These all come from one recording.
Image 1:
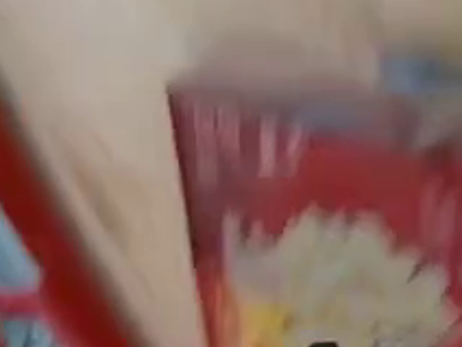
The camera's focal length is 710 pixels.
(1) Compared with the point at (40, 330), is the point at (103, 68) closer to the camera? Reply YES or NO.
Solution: YES
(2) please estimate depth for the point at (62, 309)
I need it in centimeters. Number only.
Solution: 22.2
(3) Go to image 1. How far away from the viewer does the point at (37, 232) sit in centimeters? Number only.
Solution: 21.4
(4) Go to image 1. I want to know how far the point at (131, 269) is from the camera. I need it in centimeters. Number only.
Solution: 22.5
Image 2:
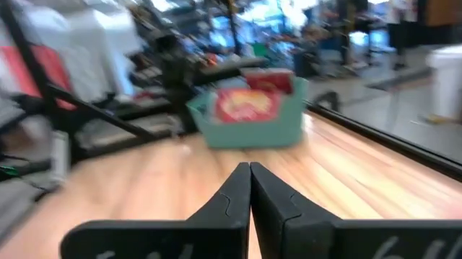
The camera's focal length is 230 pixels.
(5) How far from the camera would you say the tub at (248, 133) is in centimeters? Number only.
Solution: 52.0
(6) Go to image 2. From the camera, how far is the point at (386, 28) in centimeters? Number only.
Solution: 386.9
